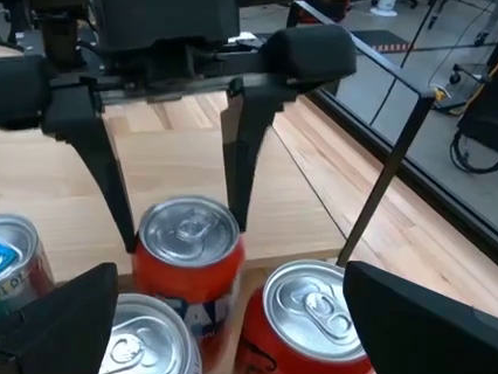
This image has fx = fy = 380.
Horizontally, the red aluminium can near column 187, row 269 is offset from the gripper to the left.
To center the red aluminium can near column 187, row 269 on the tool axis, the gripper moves 0.016 m to the left and 0.038 m down.
